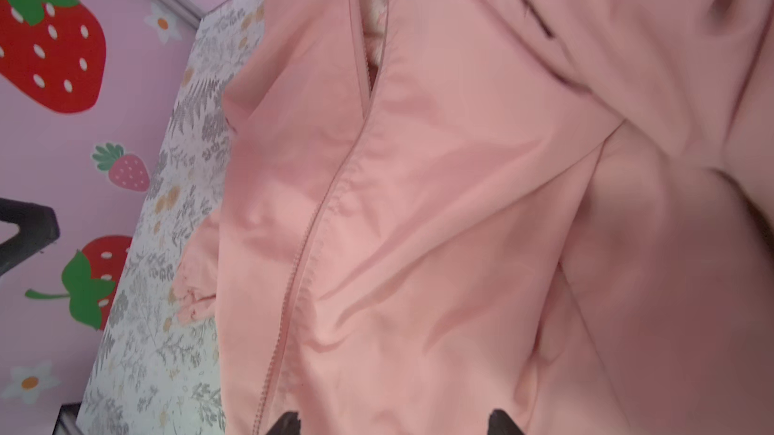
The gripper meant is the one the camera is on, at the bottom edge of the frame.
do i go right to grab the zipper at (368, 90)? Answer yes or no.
No
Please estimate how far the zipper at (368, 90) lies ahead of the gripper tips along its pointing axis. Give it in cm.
Around 22.9 cm forward.
